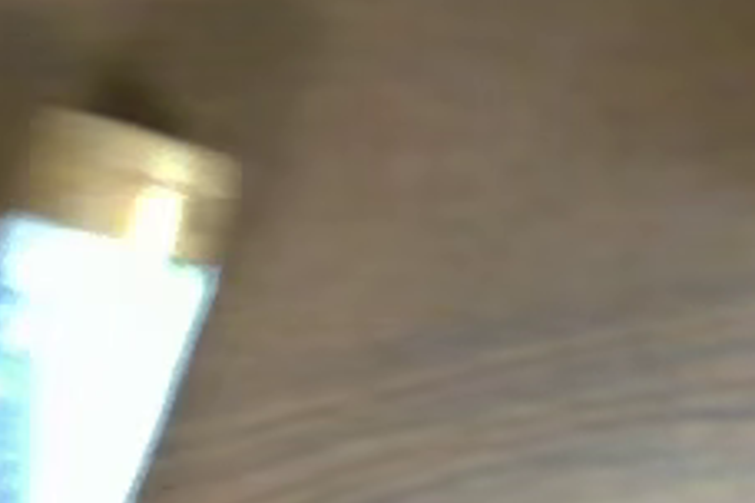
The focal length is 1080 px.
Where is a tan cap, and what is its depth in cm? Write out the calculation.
Location: (117, 180)
Endpoints: (30, 152), (228, 216)
Size in the image = sqrt((228 - 30)^2 + (216 - 152)^2) = 208 px
Actual size ≈ 4.6 cm
Depth = focal length * actual size / size in the image = 1080 * 4.6 / 208 = 23.9 cm
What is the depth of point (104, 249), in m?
0.235
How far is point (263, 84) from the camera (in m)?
0.286
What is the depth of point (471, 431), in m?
0.305
